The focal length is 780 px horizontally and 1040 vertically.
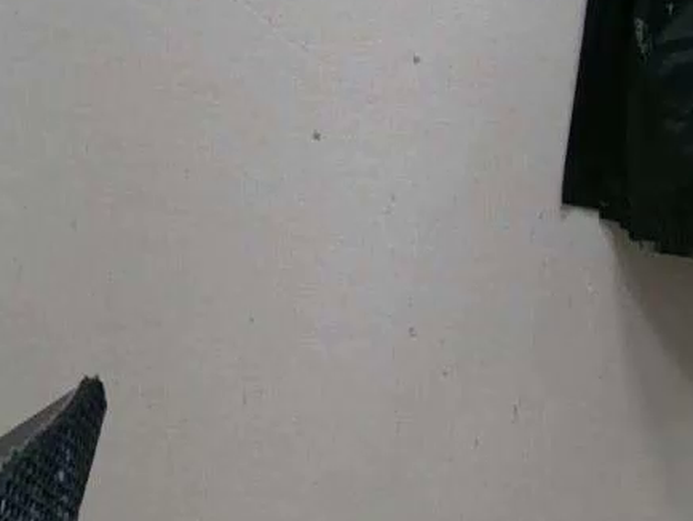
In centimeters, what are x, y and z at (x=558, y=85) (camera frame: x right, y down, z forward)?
(13.5, -8.2, 50.2)

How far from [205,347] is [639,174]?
0.295 m

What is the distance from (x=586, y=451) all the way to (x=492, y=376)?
80mm

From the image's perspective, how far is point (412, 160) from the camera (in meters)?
0.512

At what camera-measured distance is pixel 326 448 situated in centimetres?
54.8

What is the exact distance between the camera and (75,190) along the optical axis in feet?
1.714

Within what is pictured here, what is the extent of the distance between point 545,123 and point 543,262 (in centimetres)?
6.9

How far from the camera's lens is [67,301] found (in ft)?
1.757

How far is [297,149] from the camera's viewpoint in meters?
0.513

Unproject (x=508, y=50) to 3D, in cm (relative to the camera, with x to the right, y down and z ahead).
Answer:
(10.3, -9.8, 49.9)

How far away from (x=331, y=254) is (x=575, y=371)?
0.178m

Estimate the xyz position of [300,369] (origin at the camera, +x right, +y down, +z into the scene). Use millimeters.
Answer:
(-30, 57, 539)

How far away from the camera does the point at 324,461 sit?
21.67 inches

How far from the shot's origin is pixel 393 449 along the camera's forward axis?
0.548 m

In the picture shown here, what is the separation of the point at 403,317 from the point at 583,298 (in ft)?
0.399

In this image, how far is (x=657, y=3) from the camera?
0.465 meters

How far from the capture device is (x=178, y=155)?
517 mm

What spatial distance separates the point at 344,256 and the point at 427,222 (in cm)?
5.7
